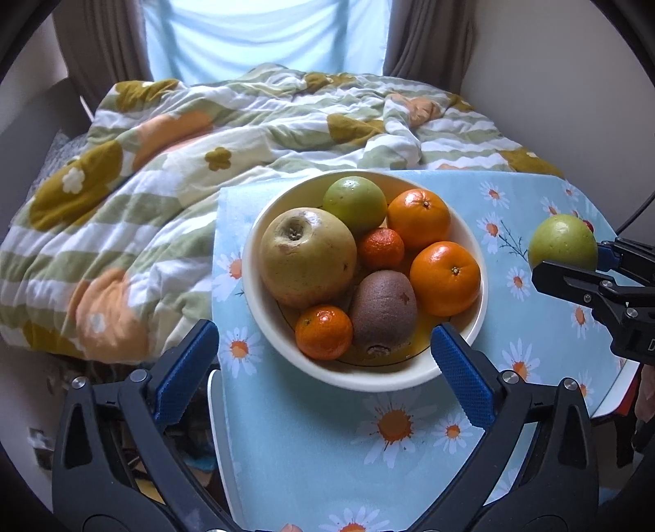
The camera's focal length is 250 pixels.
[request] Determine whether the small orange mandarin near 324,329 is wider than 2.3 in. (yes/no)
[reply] no
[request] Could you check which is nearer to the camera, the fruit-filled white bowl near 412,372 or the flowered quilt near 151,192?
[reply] That's the fruit-filled white bowl.
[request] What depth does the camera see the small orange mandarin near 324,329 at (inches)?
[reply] Close to 5.8 in.
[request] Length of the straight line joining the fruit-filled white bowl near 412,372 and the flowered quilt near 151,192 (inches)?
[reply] Roughly 23.3 in in a straight line.
